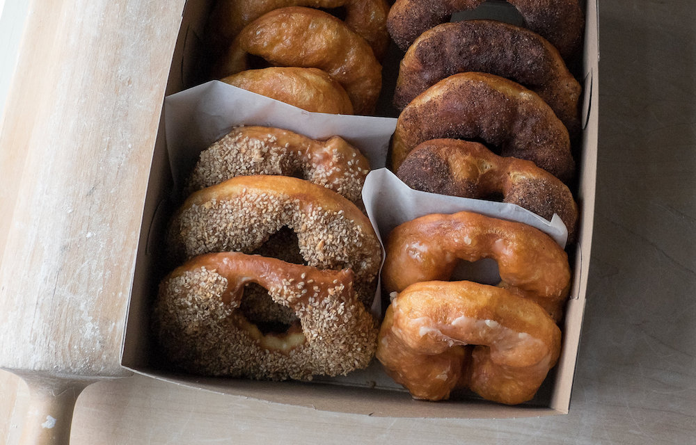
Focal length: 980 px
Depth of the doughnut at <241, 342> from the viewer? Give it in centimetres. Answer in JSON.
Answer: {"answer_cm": 44.0}
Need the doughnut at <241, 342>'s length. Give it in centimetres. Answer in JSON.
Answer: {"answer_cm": 9.8}
